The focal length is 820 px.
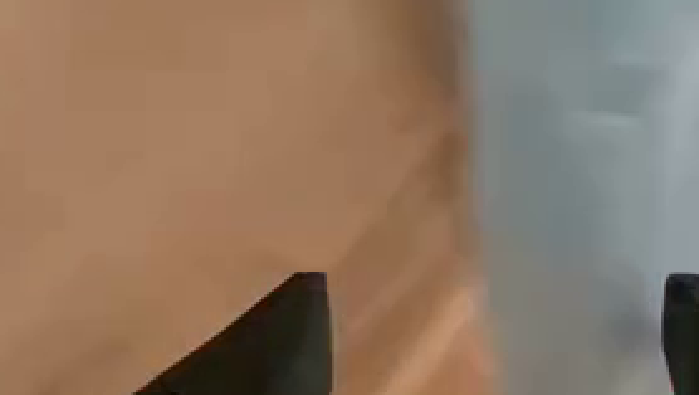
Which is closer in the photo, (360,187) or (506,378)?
(360,187)

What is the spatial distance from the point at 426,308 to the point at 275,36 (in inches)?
3.17

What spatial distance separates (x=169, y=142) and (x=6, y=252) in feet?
0.115

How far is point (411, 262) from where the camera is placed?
0.205 metres

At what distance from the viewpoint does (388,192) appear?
0.648ft

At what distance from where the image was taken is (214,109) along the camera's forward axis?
167 mm

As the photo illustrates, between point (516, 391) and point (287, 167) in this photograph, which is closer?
point (287, 167)

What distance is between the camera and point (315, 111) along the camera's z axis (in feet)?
0.597

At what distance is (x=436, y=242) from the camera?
209mm

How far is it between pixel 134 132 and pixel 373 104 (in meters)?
0.058

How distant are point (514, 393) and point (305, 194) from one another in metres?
0.092

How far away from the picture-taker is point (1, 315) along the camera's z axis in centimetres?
14.8

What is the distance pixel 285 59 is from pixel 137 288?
0.056 meters

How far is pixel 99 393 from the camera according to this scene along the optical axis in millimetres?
160

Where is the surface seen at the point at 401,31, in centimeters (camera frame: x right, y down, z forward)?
(1.3, -4.0, 19.3)

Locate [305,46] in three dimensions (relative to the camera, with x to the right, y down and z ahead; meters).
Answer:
(-0.009, -0.033, 0.179)

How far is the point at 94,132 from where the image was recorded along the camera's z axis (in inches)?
6.04

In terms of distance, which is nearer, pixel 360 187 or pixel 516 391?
pixel 360 187

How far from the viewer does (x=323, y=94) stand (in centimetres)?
18.3

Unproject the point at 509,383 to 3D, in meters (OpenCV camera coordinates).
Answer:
(0.045, 0.052, 0.228)
